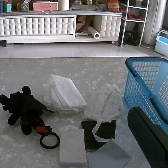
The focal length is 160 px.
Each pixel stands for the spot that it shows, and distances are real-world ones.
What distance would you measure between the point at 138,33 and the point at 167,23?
530 millimetres

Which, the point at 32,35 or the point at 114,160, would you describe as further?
the point at 32,35

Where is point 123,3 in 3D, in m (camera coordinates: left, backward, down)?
(-0.516, -1.709, -0.972)

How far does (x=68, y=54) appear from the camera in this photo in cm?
162.8

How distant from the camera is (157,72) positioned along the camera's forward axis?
1.566ft

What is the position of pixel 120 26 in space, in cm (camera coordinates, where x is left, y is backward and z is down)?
(-49.6, -190.5, -72.5)

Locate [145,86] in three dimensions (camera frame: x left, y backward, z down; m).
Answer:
(-0.141, -0.342, 0.009)

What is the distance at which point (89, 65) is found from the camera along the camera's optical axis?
65.1cm

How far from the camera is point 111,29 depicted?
1.85 metres

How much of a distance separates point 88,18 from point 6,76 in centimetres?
169.6

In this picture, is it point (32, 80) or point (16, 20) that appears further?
point (16, 20)

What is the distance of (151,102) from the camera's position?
1.002 feet

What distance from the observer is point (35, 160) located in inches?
11.78

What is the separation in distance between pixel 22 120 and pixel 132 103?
0.29 meters

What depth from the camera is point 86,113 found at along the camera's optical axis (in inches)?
16.45

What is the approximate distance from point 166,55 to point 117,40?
0.71 meters

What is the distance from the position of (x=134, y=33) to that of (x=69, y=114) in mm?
1918

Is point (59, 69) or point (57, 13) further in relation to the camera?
point (57, 13)

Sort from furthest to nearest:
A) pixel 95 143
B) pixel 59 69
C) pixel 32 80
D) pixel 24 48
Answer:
pixel 24 48, pixel 59 69, pixel 32 80, pixel 95 143

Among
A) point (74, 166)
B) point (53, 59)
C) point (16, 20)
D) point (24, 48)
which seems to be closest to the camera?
point (74, 166)

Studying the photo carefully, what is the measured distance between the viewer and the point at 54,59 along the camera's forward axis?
0.66 metres

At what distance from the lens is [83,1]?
1782 millimetres

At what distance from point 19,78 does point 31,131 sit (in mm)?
251
